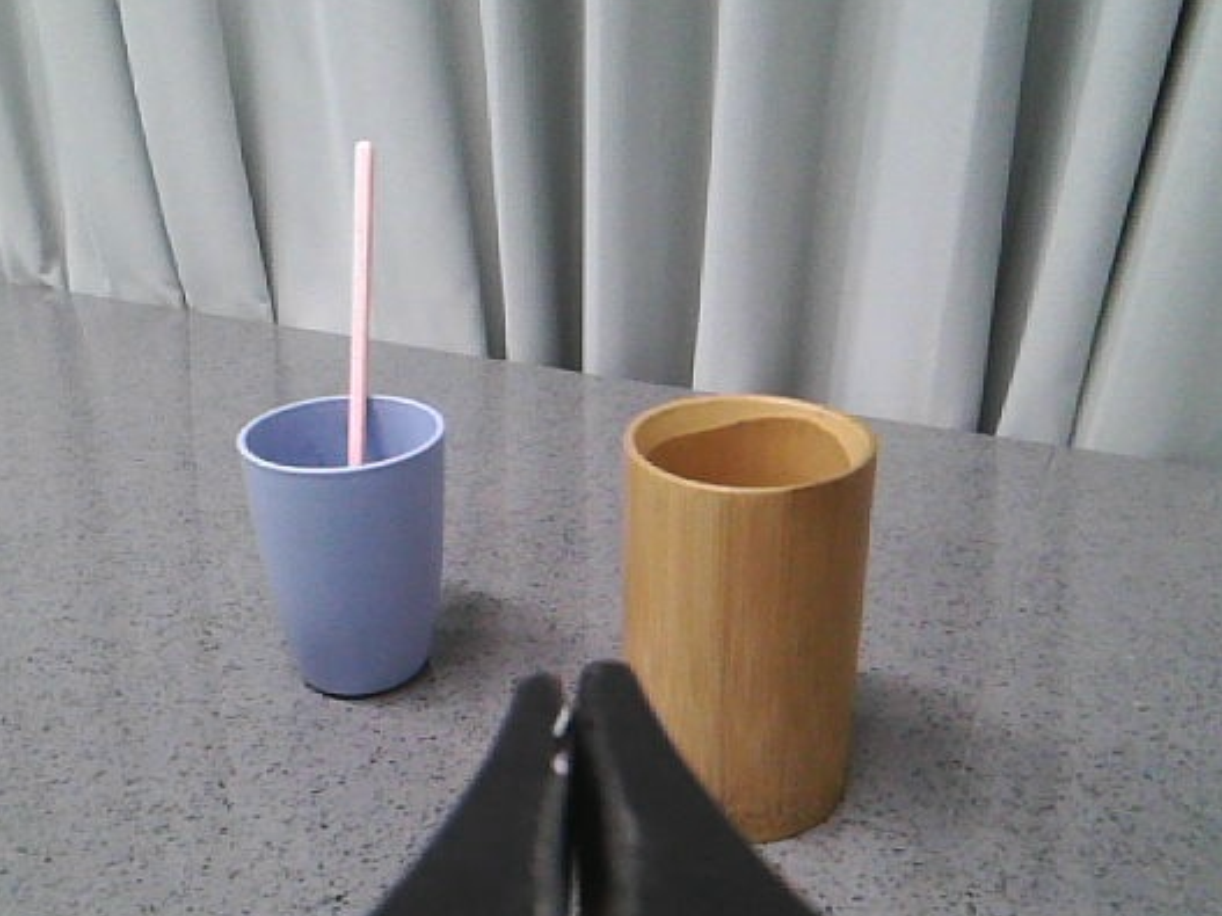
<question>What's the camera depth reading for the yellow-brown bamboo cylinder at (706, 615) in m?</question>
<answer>0.343</answer>
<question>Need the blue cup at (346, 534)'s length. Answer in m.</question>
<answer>0.120</answer>
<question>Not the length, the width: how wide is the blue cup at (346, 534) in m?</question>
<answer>0.068</answer>
